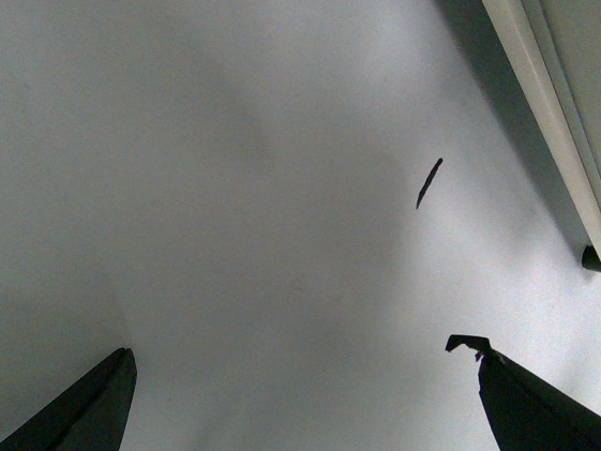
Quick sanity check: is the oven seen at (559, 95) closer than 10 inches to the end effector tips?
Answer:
yes
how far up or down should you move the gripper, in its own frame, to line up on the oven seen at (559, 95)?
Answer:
up: 1.8 inches
